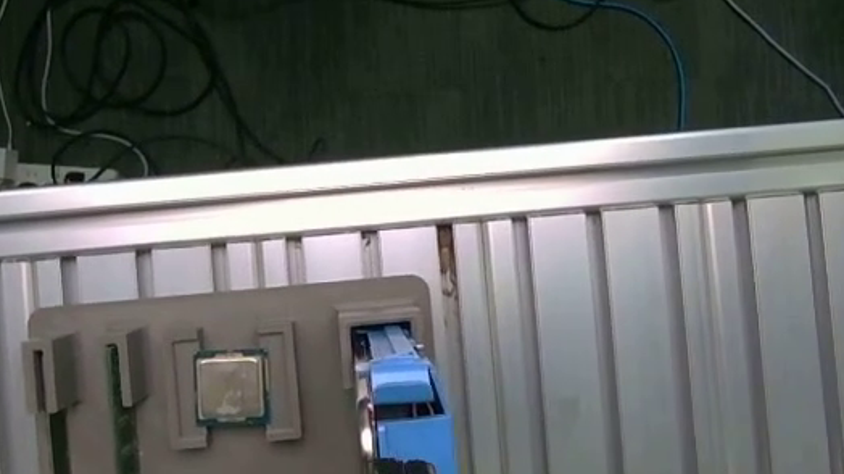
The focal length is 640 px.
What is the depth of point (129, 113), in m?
1.178
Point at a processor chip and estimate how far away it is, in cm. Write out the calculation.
Pixel: (229, 376)
Edges: (231, 352), (231, 424)
Span in the image = 424 - 352 = 72 px
Actual span ≈ 3.6 cm
Depth = focal length × actual span / span in the image = 640 × 3.6 / 72 = 32.0 cm
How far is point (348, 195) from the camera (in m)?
0.339
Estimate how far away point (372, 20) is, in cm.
117.9
